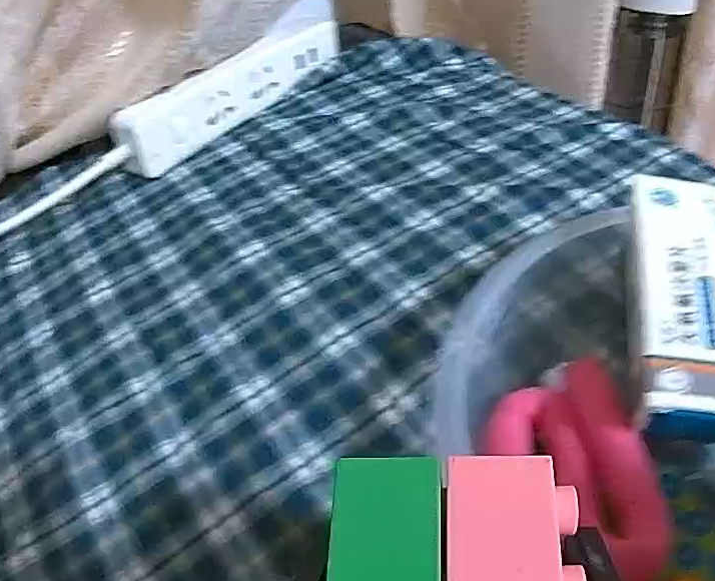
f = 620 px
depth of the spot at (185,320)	27 centimetres
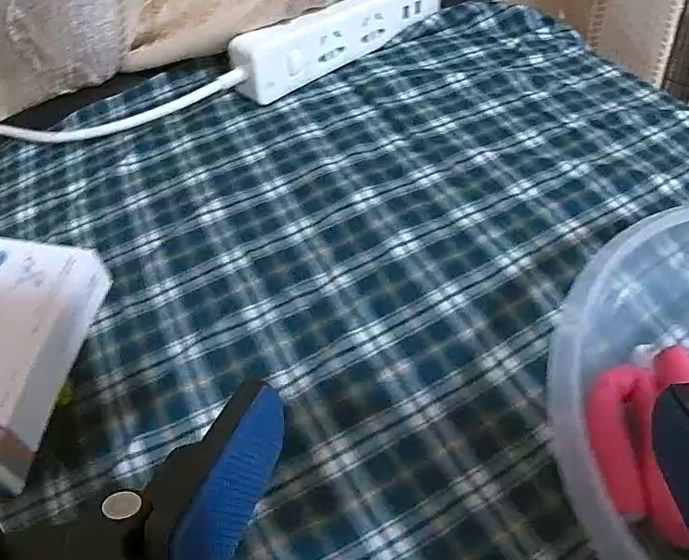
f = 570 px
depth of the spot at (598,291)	21 centimetres
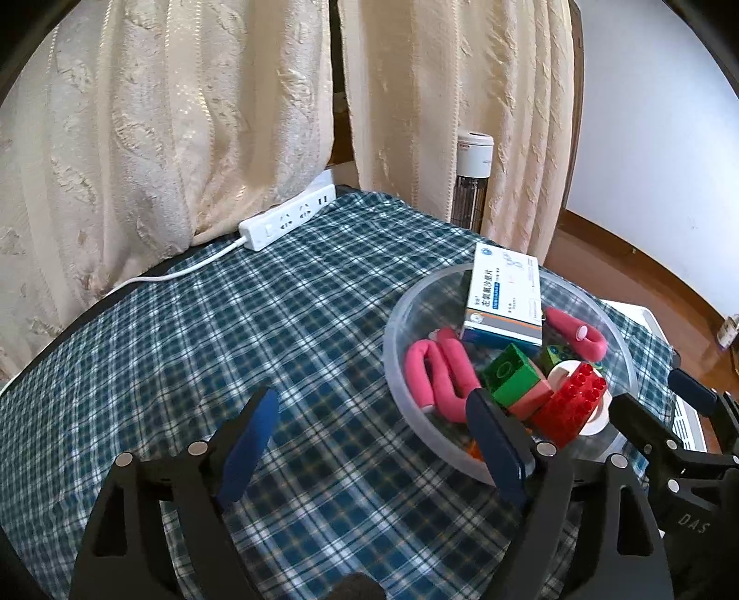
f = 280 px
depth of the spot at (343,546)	13 centimetres
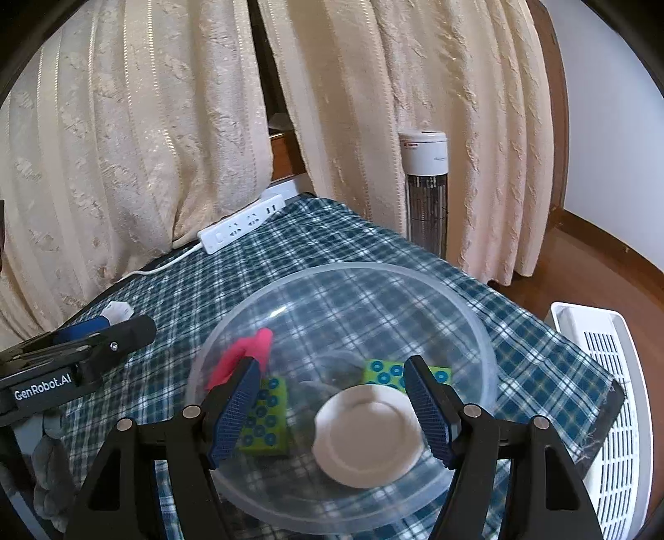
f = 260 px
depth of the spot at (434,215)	59 centimetres
